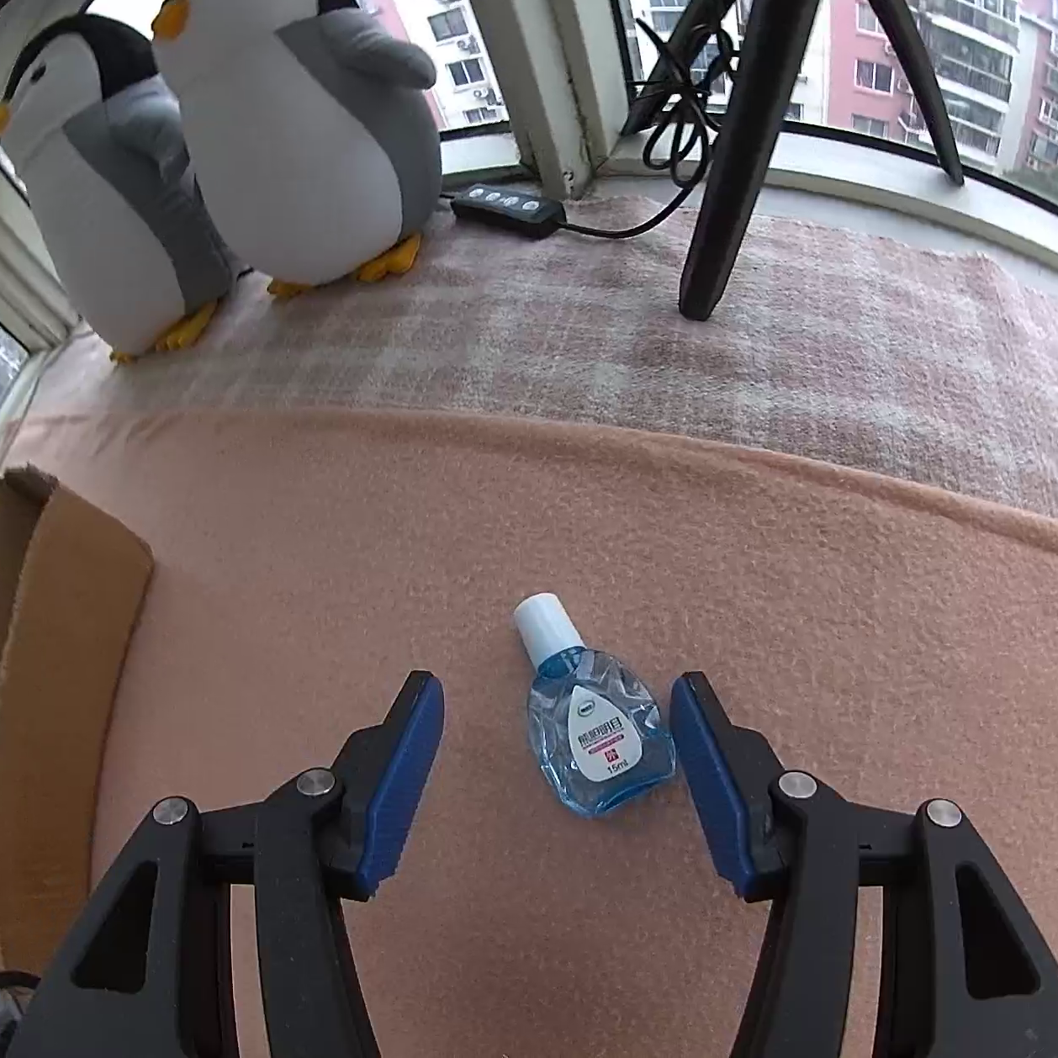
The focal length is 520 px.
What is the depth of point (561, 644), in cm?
12.6
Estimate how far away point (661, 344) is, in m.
0.173
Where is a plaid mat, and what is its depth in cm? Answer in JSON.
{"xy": [806, 335], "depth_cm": 16.3}
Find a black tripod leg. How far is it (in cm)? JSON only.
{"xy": [730, 176], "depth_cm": 13.0}
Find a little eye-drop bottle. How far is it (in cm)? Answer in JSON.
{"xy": [595, 735], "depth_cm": 10.9}
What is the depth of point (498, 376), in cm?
18.2
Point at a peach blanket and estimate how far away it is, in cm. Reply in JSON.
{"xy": [806, 638], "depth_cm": 12.4}
